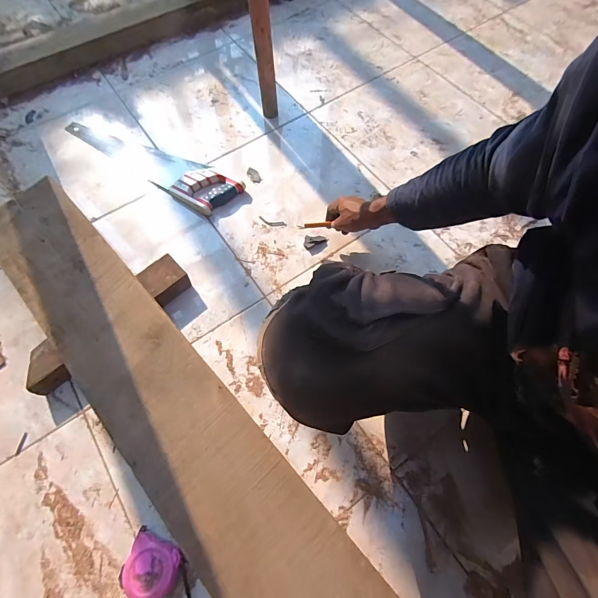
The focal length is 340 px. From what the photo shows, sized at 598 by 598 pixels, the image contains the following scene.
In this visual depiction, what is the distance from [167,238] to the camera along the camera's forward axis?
78.0 cm

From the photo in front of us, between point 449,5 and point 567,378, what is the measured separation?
4.529 feet

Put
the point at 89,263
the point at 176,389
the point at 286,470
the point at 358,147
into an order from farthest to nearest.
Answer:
1. the point at 358,147
2. the point at 89,263
3. the point at 176,389
4. the point at 286,470

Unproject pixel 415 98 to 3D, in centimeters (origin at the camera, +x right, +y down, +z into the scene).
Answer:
(32.8, -56.3, 94.4)

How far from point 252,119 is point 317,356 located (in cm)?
84.9

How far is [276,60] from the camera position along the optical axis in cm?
98.4

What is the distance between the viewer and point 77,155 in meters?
0.88

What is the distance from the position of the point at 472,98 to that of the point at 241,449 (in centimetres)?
106.4

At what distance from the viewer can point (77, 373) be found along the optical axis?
0.57m

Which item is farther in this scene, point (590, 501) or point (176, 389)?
point (176, 389)

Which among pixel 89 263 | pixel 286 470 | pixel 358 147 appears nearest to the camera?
pixel 286 470

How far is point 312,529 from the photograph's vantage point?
469mm

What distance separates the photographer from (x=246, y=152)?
2.839ft

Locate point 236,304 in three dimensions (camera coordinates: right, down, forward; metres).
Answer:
(-0.129, 0.012, 0.700)

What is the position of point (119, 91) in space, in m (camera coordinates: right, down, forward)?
(-0.519, -0.602, 0.975)

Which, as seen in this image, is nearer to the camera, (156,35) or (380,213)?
(380,213)

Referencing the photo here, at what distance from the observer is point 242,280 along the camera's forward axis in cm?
72.1

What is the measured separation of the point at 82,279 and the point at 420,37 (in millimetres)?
1183

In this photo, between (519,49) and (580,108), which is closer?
(580,108)

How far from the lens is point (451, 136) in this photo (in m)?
0.88

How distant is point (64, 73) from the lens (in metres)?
0.99

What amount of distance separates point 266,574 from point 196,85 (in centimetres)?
113.7

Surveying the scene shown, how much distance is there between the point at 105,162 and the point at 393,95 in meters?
0.81
